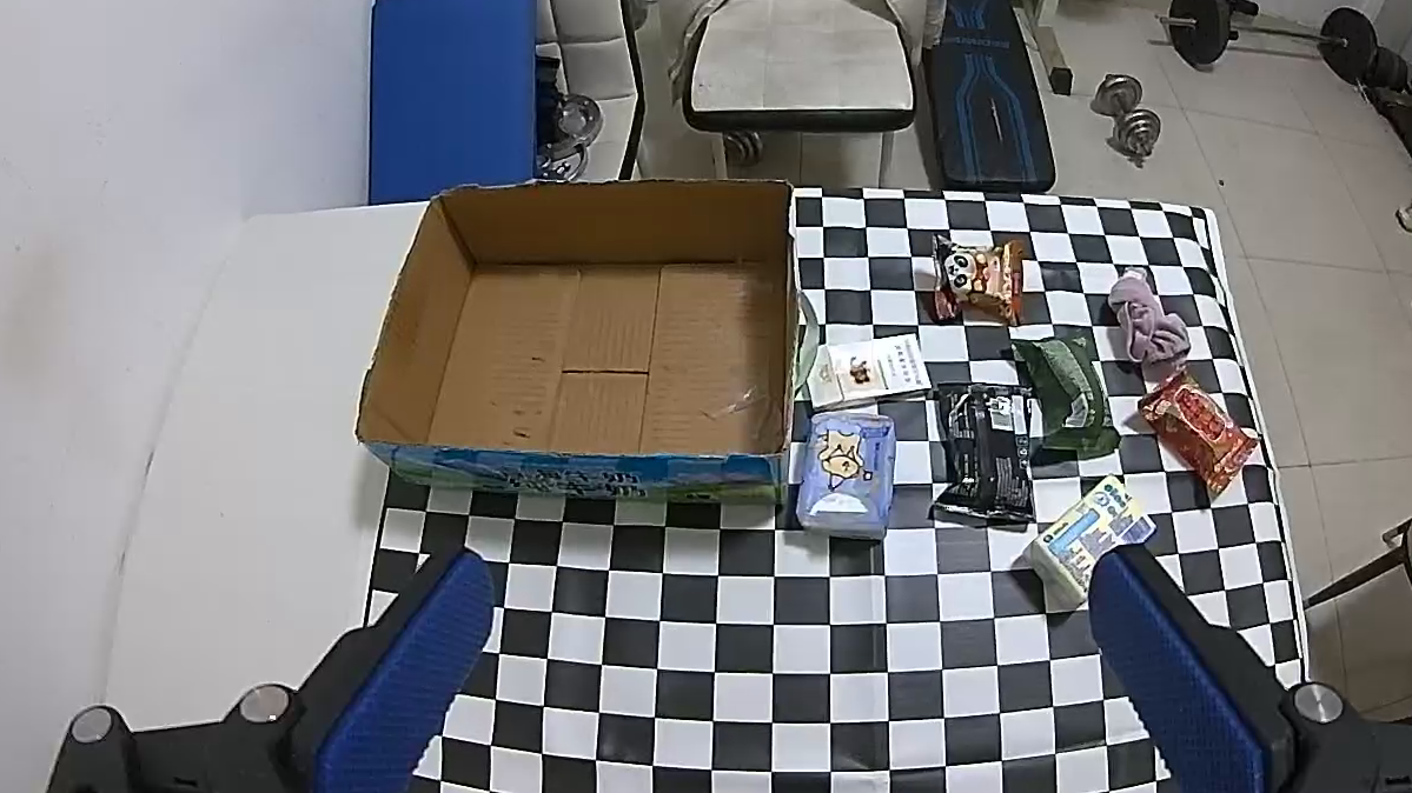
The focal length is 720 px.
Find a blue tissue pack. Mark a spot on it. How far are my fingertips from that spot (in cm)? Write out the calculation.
Where the fingertips would meet: pixel (786, 524), depth ≈ 13.1 cm
Blue tissue pack: pixel (846, 491), depth ≈ 54.8 cm
Ahead = object depth - fingertip depth = 54.8 - 13.1 = 41.7 cm
Right of the fingertips ≈ 4.5 cm
Down from the fingertips ≈ 8.5 cm
Total distance = sqrt(ahead^2 + right^2 + down^2) = sqrt(41.7^2 + 4.5^2 + 8.5^2) = 42.8 cm
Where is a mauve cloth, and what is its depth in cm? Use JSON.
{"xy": [1153, 337], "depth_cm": 61.5}
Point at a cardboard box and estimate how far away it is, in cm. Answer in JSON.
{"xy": [604, 341], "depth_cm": 64.6}
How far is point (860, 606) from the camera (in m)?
0.53
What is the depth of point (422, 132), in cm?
106.0
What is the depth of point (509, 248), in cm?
66.9
